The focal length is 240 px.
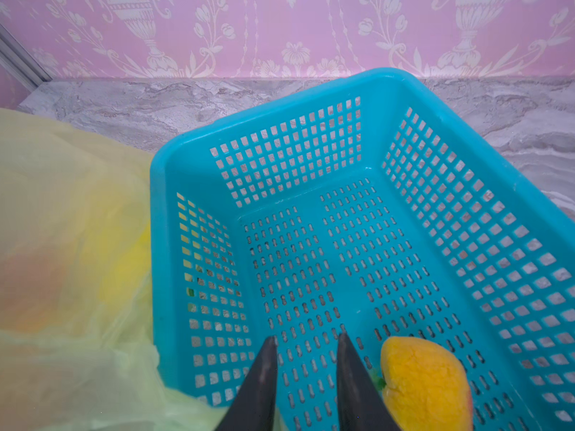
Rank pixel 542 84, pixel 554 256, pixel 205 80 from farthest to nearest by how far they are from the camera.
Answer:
pixel 205 80 → pixel 542 84 → pixel 554 256

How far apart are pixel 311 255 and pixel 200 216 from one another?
0.12 metres

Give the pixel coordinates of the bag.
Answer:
(52, 187)

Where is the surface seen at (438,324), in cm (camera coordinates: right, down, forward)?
(14.0, 9.4, 21.5)

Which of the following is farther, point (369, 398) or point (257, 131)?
point (257, 131)

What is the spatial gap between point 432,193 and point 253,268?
19.8 cm

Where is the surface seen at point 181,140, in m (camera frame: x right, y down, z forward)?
(-0.099, -0.066, 0.234)

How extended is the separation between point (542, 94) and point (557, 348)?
1.200 ft

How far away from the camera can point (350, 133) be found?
274 mm

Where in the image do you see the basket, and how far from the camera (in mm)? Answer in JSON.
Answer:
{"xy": [275, 111], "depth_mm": 238}

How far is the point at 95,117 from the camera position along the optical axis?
18.19 inches

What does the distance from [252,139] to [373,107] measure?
135 millimetres

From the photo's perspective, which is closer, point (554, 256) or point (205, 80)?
point (554, 256)

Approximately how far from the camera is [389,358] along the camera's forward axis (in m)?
0.17

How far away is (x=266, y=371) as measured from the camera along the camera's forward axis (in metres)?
0.07

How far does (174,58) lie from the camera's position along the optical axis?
0.49m

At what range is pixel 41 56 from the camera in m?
0.56

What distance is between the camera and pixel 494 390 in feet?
0.61

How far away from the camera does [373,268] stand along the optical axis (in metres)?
0.25
